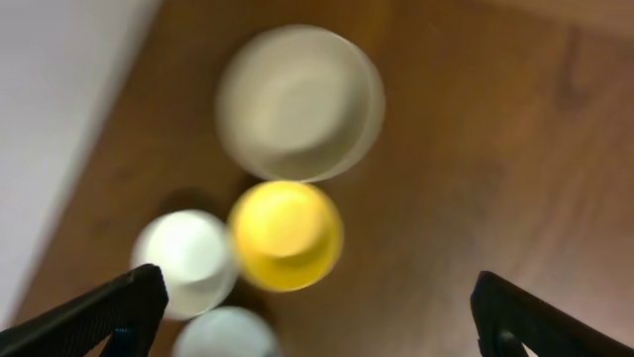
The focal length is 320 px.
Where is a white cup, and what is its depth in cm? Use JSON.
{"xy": [225, 333], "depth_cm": 39.4}
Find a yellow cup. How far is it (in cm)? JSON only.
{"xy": [284, 221], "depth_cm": 39.1}
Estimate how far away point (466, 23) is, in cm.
37.0
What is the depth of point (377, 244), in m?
0.368
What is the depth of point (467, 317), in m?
0.344
